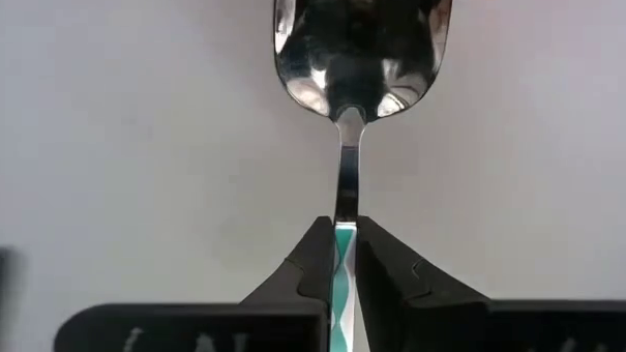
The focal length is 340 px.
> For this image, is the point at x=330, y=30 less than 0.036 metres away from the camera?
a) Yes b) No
b
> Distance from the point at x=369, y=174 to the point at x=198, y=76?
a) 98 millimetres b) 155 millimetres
a
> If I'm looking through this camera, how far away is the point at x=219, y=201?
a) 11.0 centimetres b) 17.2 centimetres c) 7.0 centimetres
b
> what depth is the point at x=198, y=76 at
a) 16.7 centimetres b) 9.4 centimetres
a
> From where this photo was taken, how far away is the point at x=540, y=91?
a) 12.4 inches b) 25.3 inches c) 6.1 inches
c
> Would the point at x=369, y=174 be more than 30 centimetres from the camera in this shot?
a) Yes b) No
b
